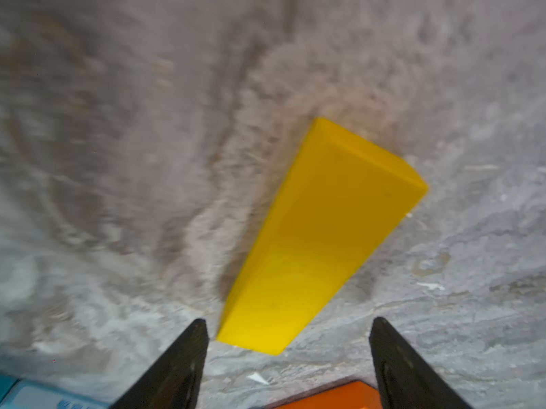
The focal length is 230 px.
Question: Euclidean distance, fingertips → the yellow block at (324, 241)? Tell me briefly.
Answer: The yellow block at (324, 241) is 50 mm away.

